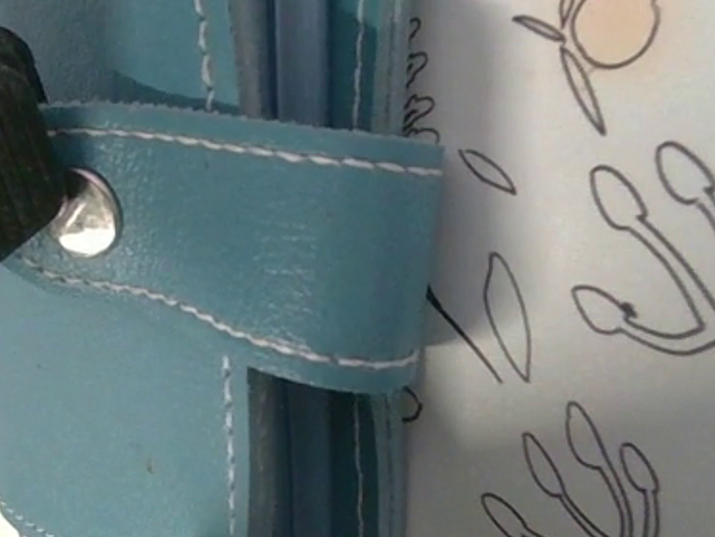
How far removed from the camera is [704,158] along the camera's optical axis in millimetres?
64

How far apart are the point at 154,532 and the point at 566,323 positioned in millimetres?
54

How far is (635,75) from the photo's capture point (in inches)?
2.61

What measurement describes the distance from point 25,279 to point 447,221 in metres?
0.05

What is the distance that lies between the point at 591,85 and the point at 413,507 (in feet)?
0.15

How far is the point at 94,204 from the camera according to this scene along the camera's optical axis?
0.08 m

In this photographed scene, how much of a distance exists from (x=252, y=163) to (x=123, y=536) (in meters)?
0.06

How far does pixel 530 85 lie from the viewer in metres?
0.07

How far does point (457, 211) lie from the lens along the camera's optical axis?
79mm

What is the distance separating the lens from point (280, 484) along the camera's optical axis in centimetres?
8.7

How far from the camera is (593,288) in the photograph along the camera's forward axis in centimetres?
7.1

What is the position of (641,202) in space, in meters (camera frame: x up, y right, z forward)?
(0.005, 0.021, 0.067)

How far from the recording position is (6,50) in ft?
0.25

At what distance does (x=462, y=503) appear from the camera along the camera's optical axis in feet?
0.28

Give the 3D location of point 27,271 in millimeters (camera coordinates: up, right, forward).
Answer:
(0, -38, 90)

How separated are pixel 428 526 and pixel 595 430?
2.4cm

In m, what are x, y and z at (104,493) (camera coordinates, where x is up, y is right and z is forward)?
(-0.028, -0.032, 0.099)
